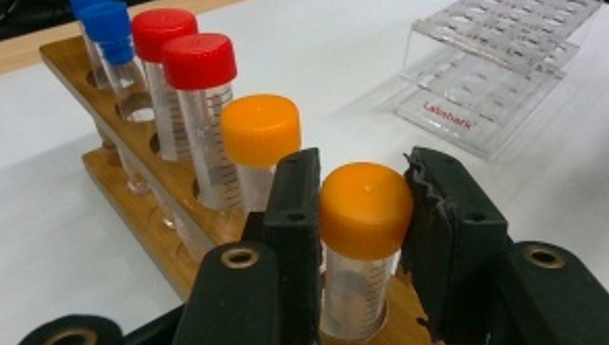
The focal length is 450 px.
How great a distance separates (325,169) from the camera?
0.959ft

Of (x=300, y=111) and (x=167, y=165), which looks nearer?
(x=167, y=165)

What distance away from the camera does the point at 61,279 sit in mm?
227

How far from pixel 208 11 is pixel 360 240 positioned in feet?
1.38

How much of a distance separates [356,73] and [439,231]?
0.32 m

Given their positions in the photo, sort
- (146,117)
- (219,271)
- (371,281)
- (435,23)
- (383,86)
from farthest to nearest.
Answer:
(383,86), (435,23), (146,117), (371,281), (219,271)

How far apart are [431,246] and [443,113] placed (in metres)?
0.25

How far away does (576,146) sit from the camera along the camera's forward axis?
1.049ft

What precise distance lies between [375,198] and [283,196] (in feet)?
0.06

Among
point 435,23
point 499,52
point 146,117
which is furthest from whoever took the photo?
point 435,23

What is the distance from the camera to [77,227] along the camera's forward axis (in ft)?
0.82

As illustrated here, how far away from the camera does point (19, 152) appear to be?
0.29m

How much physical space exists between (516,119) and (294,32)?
0.22m

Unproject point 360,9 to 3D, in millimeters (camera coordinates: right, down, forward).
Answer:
(60, -172, 474)

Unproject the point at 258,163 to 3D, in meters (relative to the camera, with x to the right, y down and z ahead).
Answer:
(-0.012, -0.002, 0.117)

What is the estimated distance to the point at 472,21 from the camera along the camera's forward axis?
1.002 ft

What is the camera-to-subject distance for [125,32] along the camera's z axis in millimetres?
171

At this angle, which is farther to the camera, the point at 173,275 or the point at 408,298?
the point at 173,275

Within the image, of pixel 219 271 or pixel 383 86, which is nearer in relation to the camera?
pixel 219 271

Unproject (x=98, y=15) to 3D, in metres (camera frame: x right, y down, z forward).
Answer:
(-0.073, -0.056, 0.164)

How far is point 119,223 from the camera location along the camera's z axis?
254 mm

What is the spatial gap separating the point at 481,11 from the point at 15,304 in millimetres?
331

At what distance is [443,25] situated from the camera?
0.983ft
